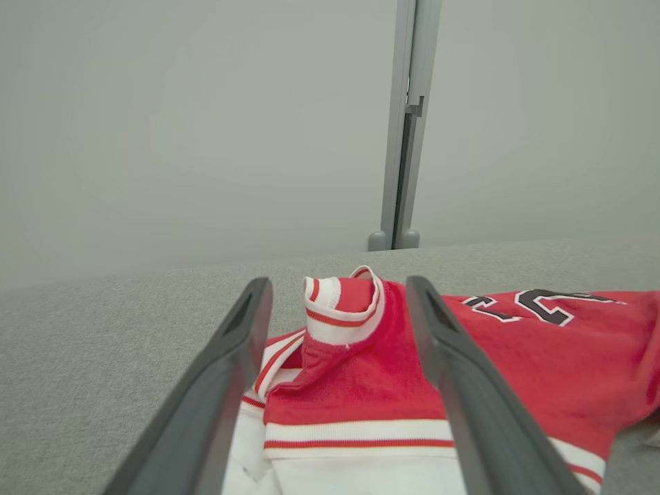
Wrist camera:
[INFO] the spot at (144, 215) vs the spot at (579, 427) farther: spot at (144, 215)
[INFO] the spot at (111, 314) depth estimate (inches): 11.6
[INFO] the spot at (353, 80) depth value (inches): 23.2
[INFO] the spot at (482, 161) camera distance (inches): 26.7
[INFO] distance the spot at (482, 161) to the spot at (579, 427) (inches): 24.6
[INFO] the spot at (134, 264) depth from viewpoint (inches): 27.2
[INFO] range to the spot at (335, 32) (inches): 21.8
